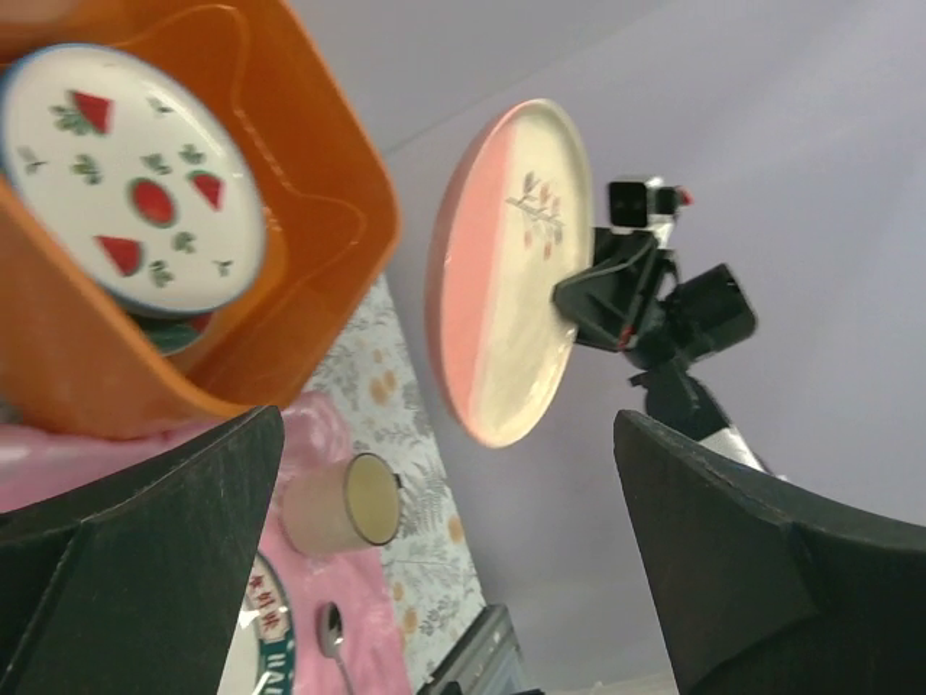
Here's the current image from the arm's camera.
In the camera view, which way is the plate @ (512,228) from the orange plastic bin @ (81,372): left or right?
Right.
vertically in the picture, does the orange plastic bin @ (81,372) go down or up to reach the plate @ (512,228)?
Up.
Does moving the gripper forward 7.7 cm result in the fingertips stopping short of the orange plastic bin @ (81,372)? Answer yes or no.
Yes.
